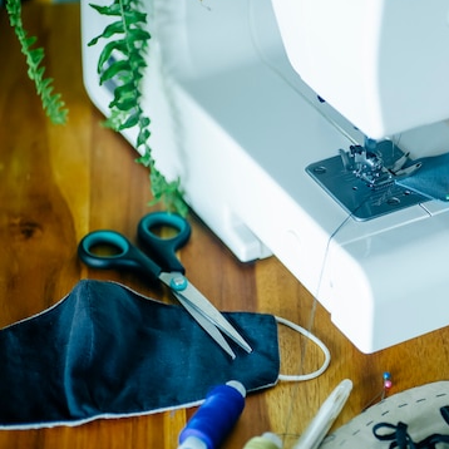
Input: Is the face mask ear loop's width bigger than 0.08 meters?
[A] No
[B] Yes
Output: [A]
